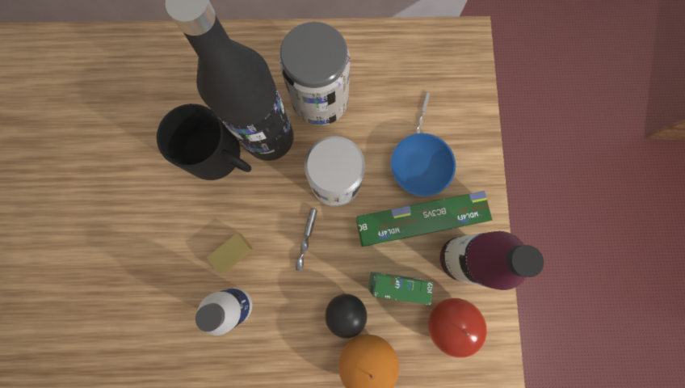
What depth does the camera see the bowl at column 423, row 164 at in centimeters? 54.7 cm
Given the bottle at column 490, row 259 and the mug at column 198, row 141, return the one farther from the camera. The mug
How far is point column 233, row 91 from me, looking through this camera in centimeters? 34.5 cm
